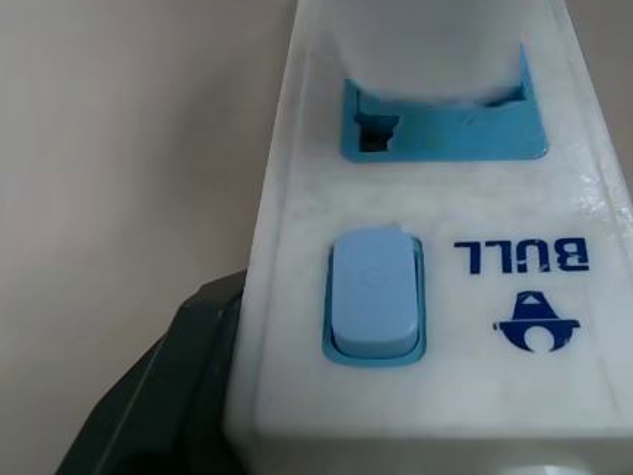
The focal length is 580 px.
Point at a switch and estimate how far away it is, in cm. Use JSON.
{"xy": [374, 287], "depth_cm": 7.5}
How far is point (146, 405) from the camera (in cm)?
6.3
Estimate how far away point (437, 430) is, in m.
0.07
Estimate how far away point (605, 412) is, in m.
0.07
